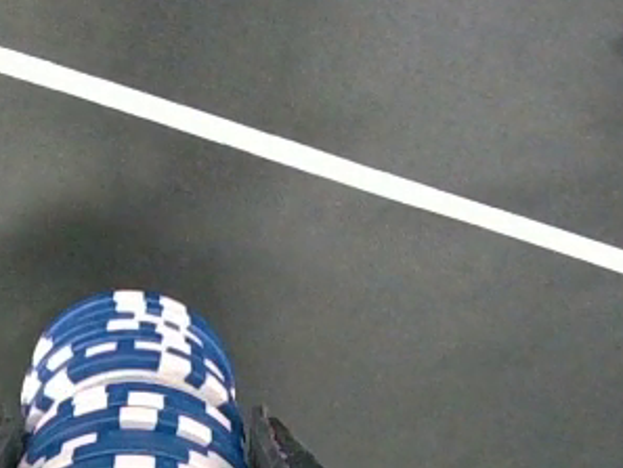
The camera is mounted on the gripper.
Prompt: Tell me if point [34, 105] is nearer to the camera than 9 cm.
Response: No

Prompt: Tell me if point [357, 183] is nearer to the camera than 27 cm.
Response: Yes

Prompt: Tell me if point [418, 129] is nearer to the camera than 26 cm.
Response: Yes

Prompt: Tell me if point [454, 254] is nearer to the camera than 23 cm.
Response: Yes

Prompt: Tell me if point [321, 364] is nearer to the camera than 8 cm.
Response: No

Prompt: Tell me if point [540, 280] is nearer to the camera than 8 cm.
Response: No

